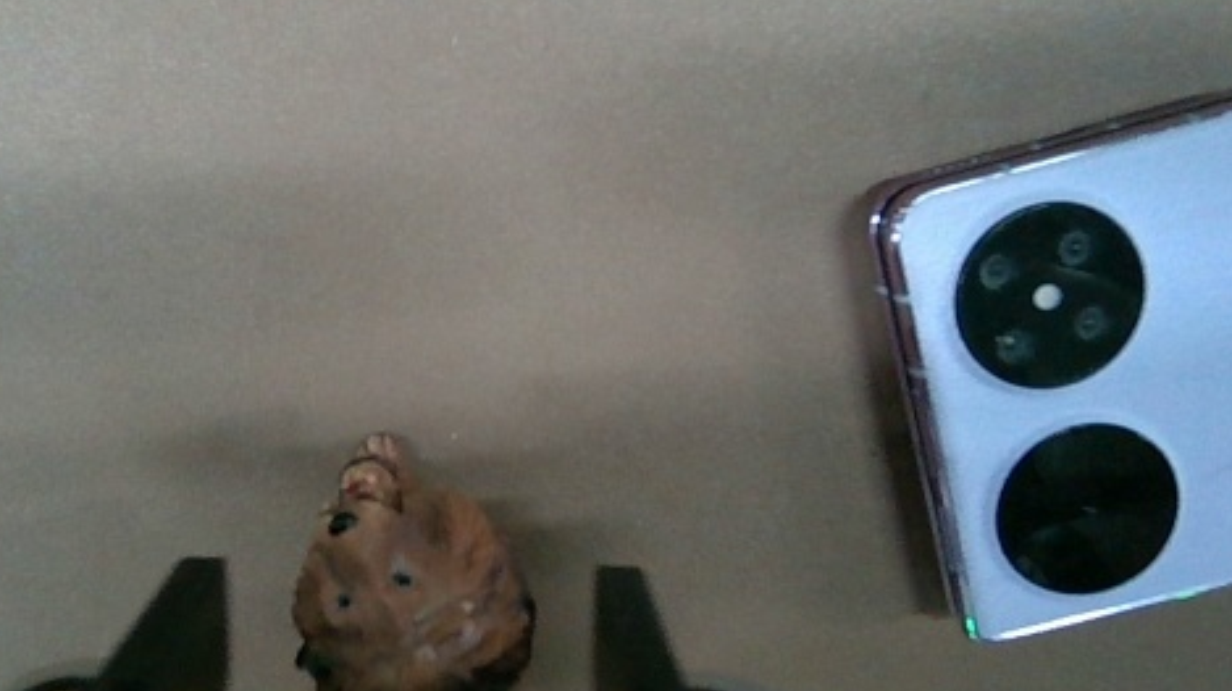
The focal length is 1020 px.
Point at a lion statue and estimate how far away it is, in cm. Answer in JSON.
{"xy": [405, 652], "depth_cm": 12.5}
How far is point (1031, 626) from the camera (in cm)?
17.7
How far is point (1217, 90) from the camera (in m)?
0.18
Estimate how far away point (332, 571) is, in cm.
12.7
